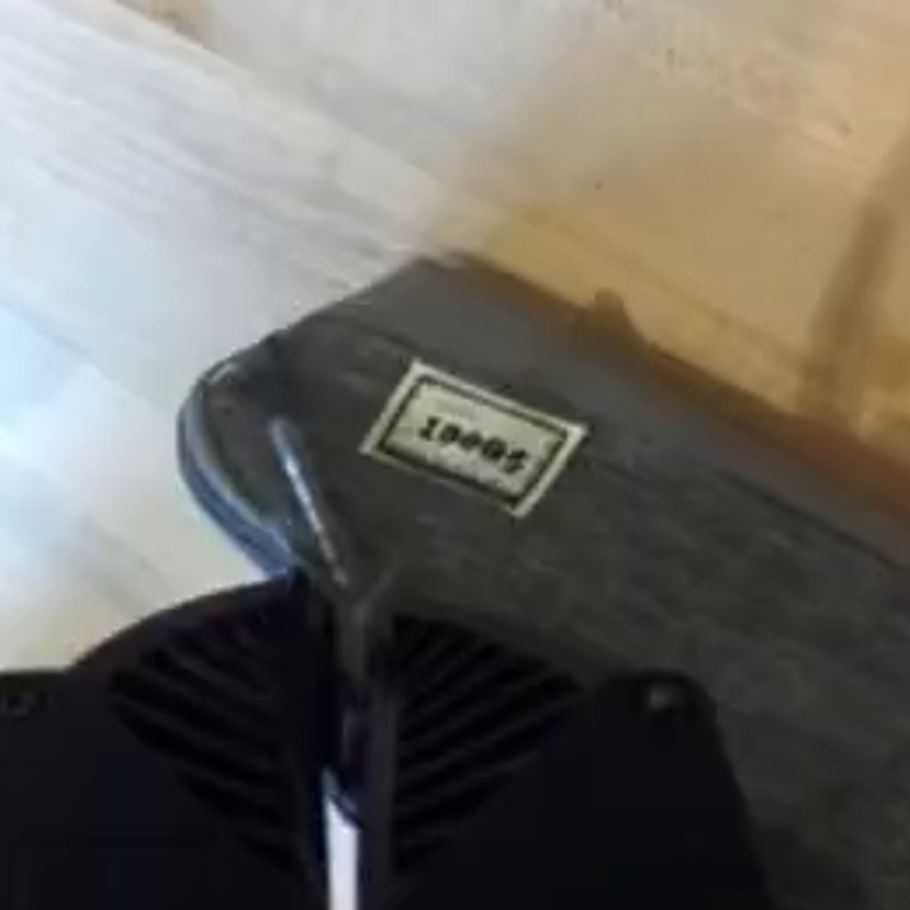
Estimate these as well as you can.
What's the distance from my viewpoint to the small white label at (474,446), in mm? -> 230 mm
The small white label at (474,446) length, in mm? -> 34 mm
